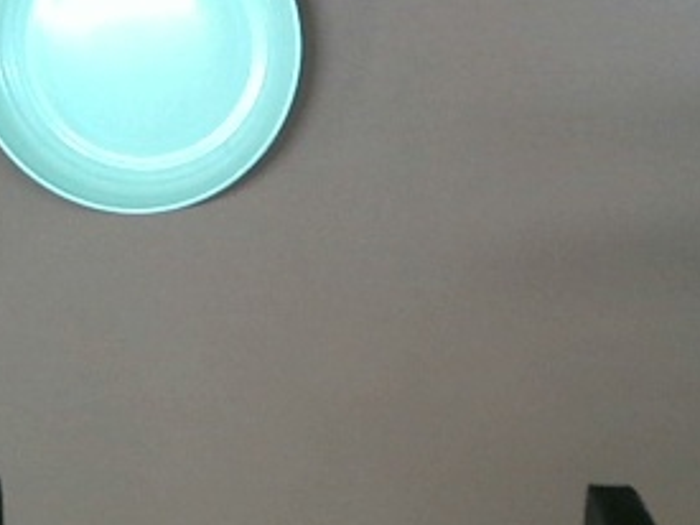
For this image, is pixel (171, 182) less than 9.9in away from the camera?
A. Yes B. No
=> B. No
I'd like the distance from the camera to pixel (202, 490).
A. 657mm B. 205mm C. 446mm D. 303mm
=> A. 657mm
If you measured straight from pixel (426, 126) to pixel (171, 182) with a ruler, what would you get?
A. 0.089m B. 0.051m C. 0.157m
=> C. 0.157m
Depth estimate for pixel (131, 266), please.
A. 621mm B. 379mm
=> A. 621mm
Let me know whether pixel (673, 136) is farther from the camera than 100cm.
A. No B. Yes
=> A. No
